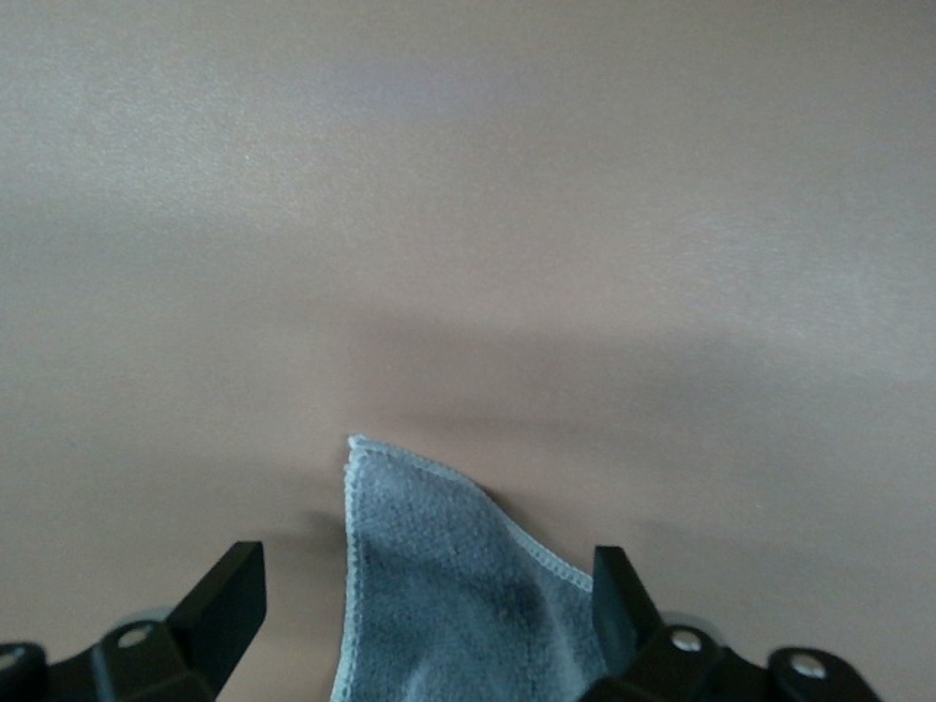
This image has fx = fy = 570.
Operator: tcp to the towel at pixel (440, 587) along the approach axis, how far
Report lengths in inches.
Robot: 0.3 inches
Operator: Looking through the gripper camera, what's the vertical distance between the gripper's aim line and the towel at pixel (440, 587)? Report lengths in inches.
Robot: Down by 0.5 inches
